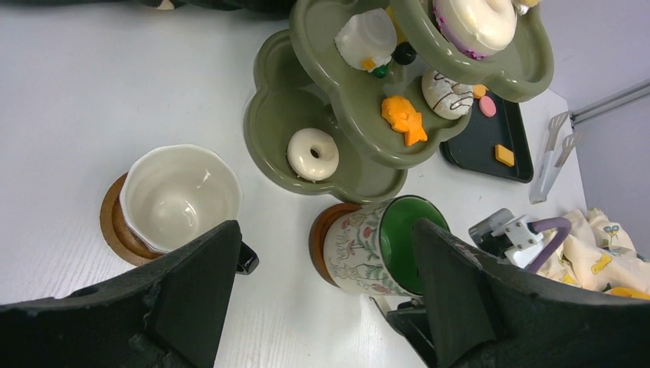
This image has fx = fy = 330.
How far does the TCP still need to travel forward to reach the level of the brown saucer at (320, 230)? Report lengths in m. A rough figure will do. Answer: 0.14
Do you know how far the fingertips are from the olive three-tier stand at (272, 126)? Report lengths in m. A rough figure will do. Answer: 0.30
